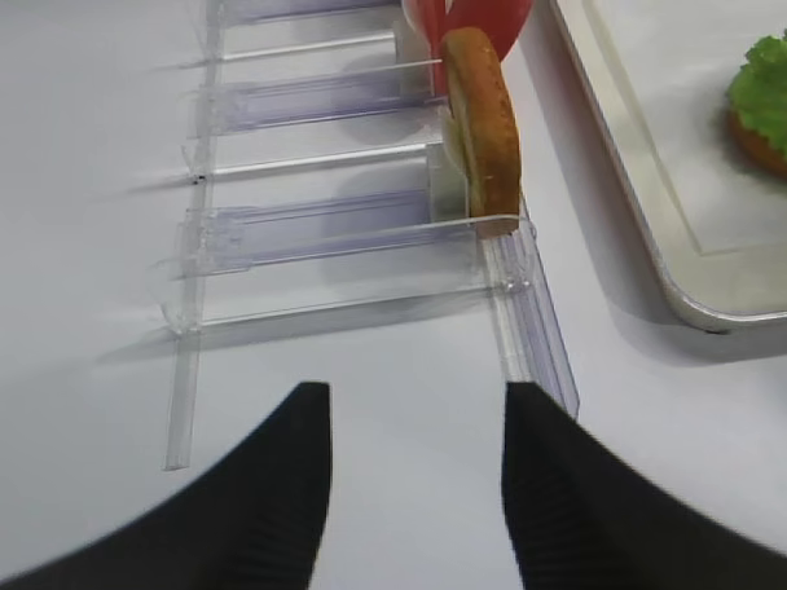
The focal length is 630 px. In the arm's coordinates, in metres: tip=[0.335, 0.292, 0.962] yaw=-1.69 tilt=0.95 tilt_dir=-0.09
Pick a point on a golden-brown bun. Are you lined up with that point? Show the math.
Golden-brown bun: pixel (765, 144)
Spot straight below the gripper: (431, 567)
Error right in the image ≈ 0.168 m
Error up in the image ≈ 0.181 m
Image right, in the arm's axes = (cos(yaw), sin(yaw)) = (cos(-1.69), sin(-1.69)) = (-0.119, -0.993)
Image up, in the arm's axes = (-sin(yaw), cos(yaw)) = (0.993, -0.119)
Move = error right · image right + error up · image up = 0.168 · (-0.119, -0.993) + 0.181 · (0.993, -0.119) = (0.160, -0.188) m
New position = tip + move = (0.335, 0.292) + (0.160, -0.188) = (0.495, 0.104) m
Distance to move = √(0.160² + (-0.188)²) = 0.247 m
Lined up (within 0.02 m)? 0.247 ≥ 0.02, so no
